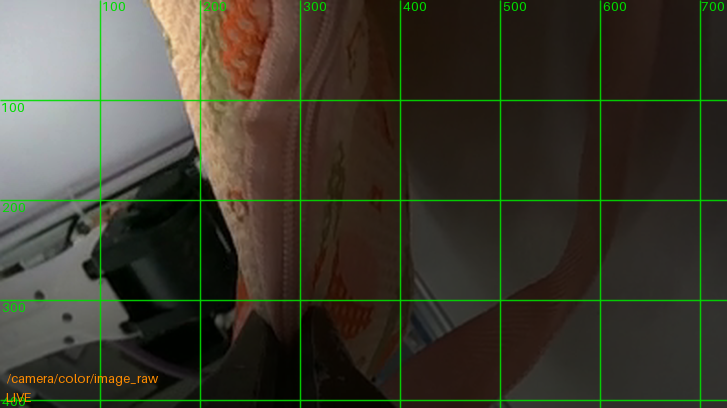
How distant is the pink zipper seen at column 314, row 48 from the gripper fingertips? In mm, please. 59 millimeters
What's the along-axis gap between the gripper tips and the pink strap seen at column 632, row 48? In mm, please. 15 millimeters
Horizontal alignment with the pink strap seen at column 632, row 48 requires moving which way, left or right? Right
